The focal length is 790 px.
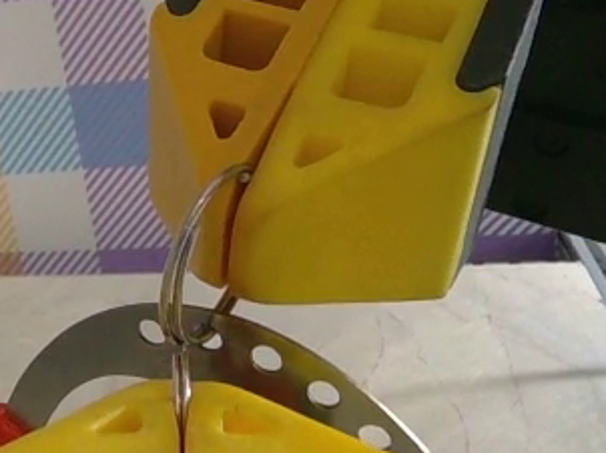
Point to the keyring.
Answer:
[181, 253]

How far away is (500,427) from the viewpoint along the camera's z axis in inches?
20.01

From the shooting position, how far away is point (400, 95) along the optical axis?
107 millimetres

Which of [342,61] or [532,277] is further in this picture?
[532,277]

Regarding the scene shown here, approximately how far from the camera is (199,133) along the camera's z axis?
0.10m

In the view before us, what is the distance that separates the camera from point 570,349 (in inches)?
22.71

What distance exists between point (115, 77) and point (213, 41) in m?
0.65

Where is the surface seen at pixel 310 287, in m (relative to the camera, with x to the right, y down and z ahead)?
(0.001, 0.008, 0.103)

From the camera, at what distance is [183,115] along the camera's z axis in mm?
100

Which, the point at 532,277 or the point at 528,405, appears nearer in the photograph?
the point at 528,405

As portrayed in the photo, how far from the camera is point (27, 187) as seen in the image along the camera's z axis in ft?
2.57

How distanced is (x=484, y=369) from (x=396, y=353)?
5.9 centimetres

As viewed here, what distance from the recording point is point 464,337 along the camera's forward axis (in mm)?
596

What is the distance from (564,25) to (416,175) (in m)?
0.07

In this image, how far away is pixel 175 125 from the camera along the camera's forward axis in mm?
102

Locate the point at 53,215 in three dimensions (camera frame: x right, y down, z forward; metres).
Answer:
(-0.258, -0.010, 0.794)

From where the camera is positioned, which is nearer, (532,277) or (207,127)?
(207,127)
